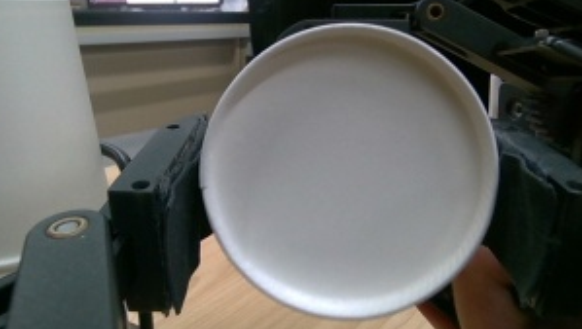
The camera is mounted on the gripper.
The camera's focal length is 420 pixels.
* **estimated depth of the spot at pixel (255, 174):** 8.9 centimetres
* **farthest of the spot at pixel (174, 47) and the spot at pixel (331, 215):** The spot at pixel (174, 47)
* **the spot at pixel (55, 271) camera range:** 6.0 centimetres
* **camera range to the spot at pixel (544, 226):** 7.4 centimetres
